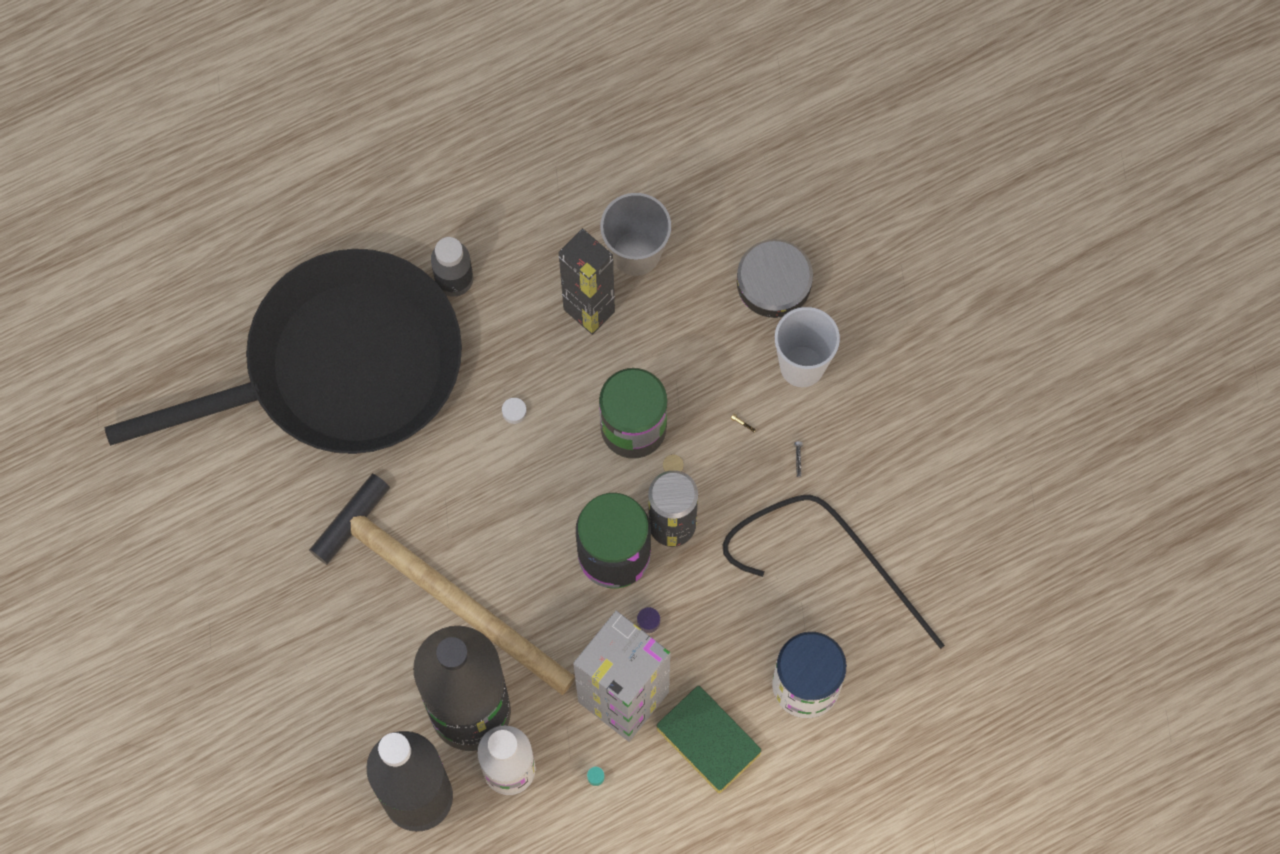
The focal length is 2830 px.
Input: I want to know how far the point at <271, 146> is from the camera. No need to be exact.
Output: Approx. 11 ft
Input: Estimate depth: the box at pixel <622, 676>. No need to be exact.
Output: Approx. 9 ft
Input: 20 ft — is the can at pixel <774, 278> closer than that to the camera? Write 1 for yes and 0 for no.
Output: 1
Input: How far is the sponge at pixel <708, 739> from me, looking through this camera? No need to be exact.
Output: Approx. 10 ft
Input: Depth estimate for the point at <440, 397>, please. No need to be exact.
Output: Approx. 10 ft
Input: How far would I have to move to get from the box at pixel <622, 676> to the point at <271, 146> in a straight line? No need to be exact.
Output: Approx. 3 ft
